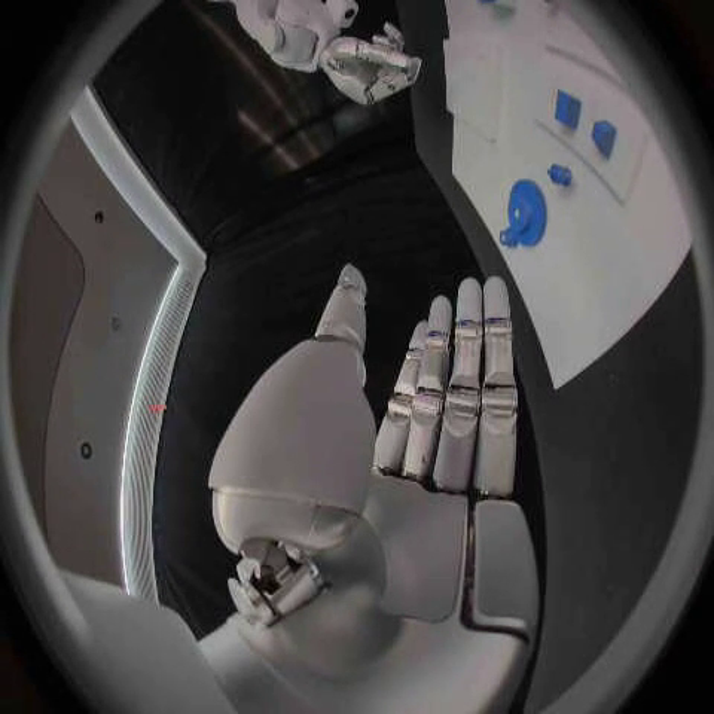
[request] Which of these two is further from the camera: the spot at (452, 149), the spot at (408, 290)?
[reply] the spot at (408, 290)
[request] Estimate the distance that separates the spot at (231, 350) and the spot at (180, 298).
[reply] 1060 mm
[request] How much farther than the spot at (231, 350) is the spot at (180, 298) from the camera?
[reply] 368 mm
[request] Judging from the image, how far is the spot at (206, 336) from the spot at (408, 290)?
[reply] 1417 mm
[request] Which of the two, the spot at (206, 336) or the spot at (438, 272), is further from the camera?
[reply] the spot at (206, 336)
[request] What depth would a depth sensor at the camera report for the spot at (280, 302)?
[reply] 1008 mm
